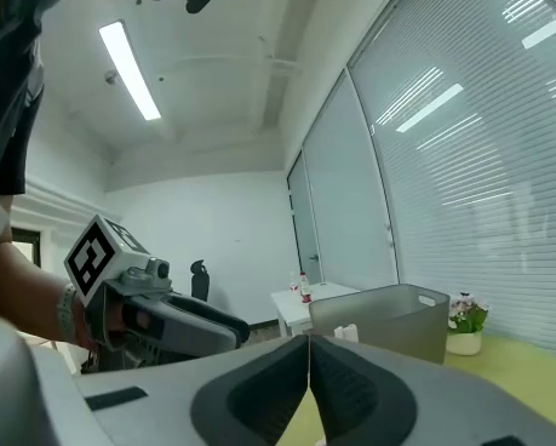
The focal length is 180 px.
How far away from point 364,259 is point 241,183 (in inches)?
92.68

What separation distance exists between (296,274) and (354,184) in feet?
2.410

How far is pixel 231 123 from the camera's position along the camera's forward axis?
310.9 cm

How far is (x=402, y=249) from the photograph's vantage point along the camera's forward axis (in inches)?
31.66

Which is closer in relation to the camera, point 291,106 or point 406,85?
point 406,85

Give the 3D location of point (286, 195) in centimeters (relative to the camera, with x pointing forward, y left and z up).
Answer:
(299.2, -13.3, 44.7)

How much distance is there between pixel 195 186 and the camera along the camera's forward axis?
2.914m

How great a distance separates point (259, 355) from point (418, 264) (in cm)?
93.1

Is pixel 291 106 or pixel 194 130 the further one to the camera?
pixel 194 130

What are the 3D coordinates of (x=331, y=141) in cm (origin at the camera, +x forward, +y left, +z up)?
(145.2, -43.2, 70.1)

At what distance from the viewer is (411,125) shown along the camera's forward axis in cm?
68.4

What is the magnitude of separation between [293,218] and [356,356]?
111.39 inches

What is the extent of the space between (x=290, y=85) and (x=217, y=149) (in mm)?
1546

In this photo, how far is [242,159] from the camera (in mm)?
3061

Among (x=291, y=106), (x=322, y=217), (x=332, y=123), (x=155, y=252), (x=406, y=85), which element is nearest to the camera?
(x=406, y=85)

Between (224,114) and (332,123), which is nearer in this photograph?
(332,123)

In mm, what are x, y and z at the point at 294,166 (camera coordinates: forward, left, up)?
(2559, -228, 802)

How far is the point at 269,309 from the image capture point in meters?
2.631

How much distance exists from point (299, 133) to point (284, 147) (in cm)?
84.9

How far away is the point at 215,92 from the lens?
2415 millimetres

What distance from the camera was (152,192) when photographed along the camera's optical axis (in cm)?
284.2

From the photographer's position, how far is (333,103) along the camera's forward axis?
52.69 inches

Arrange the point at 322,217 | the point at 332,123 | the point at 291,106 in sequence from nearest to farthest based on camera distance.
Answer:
the point at 332,123 → the point at 322,217 → the point at 291,106
